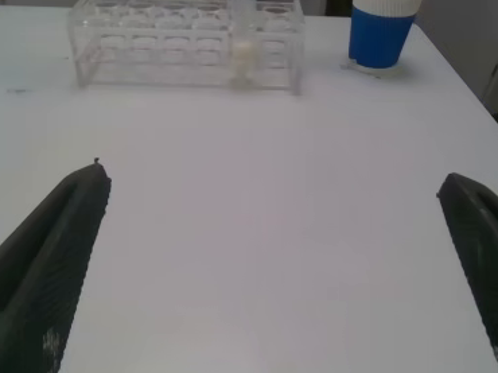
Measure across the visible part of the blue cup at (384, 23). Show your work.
Actual size ~ 6.4 cm
Edges: (352, 21), (411, 26)
Apparent size = sqrt((411 - 352)**2 + (26 - 21)**2) = 59 px
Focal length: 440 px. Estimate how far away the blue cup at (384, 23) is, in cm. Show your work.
Distance = focal length * actual size / apparent size = 440 * 6.4 / 59 = 47.7 cm
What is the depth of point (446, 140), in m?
0.41
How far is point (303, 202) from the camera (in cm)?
33.8
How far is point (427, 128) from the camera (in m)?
0.42
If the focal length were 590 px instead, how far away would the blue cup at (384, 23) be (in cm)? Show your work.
Distance = focal length * actual size / apparent size = 590 * 6.4 / 59 = 64.0 cm
